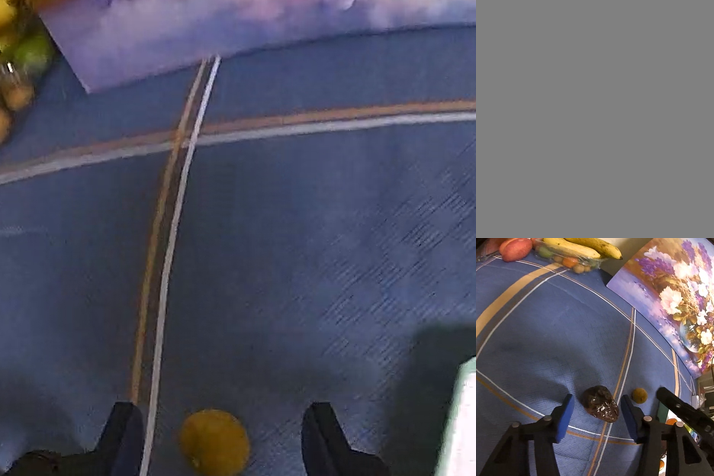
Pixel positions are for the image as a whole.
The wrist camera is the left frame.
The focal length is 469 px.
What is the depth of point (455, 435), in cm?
11.6
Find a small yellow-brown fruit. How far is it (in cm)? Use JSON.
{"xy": [215, 444], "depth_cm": 15.5}
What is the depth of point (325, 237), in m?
0.184
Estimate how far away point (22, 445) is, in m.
0.207
